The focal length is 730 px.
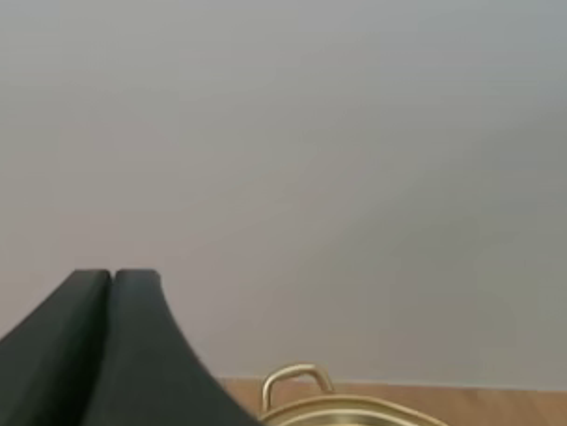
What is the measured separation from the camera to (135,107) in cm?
54.1

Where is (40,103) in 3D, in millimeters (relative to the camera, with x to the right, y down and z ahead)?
(-187, -83, 535)

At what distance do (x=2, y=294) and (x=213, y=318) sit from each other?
0.592 ft

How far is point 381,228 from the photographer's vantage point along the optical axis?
1.956 ft

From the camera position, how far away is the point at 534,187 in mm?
587

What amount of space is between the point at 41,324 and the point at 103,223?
49.9 cm

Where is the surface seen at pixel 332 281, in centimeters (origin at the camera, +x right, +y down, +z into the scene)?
(3.8, 5.4, 61.5)

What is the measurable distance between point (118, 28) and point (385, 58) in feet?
0.647

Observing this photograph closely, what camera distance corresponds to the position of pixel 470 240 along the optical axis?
0.604m

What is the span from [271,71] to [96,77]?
0.132 m

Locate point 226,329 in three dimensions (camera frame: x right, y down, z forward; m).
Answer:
(-0.050, 0.098, 0.631)

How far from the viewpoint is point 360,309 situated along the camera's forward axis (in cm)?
62.8

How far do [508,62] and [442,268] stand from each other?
6.80 inches

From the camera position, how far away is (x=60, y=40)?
20.25 inches

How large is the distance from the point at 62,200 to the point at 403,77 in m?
0.282

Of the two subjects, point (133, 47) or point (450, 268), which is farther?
point (450, 268)

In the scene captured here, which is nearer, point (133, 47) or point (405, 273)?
point (133, 47)

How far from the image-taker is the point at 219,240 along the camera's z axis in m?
0.594

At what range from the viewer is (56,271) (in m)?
0.599

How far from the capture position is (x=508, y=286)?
62.4cm

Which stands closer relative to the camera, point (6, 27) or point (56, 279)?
point (6, 27)
